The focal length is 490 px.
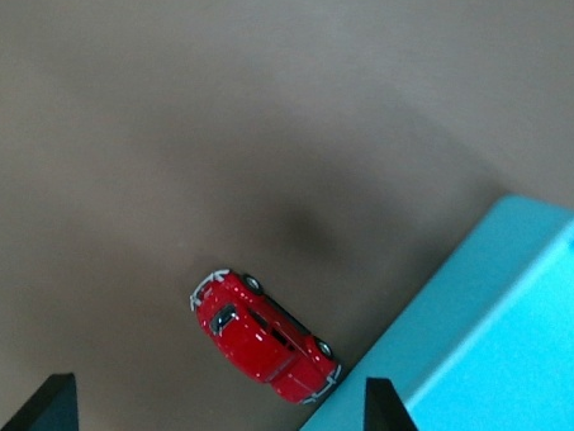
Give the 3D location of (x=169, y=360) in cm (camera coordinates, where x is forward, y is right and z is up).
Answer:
(36.7, -8.9, -11.0)

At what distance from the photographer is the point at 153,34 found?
31.0cm

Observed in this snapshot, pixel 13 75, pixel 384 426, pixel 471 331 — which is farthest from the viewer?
pixel 13 75

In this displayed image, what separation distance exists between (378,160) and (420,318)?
0.104 metres

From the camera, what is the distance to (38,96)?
0.324 m

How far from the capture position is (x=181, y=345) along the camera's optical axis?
36.3 cm

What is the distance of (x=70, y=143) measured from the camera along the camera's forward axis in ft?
1.085

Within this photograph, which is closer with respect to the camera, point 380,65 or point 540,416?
point 380,65

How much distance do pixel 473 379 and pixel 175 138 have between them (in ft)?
0.876

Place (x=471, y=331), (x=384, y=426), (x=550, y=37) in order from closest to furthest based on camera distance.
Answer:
(x=384, y=426)
(x=471, y=331)
(x=550, y=37)

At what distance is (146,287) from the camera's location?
353mm

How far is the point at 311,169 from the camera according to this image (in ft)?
1.069

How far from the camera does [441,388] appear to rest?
0.357 meters

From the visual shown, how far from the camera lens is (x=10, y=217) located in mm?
346

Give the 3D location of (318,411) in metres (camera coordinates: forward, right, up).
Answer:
(0.362, 0.023, -0.144)

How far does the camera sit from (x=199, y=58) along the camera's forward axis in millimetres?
313

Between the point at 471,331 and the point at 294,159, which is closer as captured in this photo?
the point at 471,331

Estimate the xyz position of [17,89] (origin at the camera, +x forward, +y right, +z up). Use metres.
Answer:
(0.324, -0.185, 0.087)

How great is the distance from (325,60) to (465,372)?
235 millimetres

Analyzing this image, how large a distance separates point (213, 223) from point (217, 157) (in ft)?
0.151

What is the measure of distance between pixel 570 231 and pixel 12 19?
0.351 metres

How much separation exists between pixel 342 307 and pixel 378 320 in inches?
1.04

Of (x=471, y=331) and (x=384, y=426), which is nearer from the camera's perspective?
(x=384, y=426)
